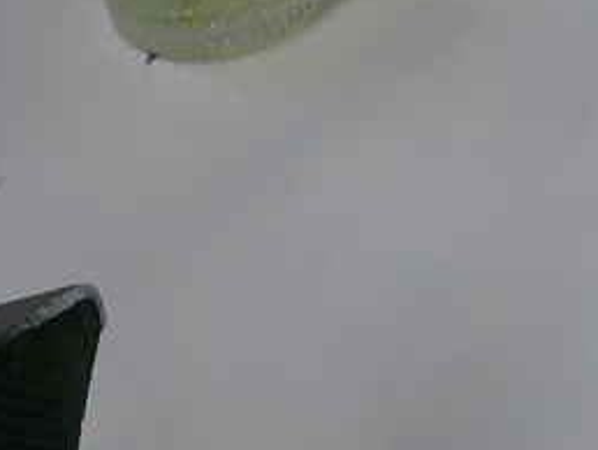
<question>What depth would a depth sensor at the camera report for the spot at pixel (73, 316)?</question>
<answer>9.7 cm</answer>
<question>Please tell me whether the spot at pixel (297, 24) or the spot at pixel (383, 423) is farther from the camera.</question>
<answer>the spot at pixel (297, 24)</answer>
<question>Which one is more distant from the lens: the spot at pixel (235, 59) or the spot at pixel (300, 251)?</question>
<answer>the spot at pixel (235, 59)</answer>
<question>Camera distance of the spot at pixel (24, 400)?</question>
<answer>8.0 cm</answer>
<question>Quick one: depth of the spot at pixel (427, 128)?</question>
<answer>23.7 cm</answer>
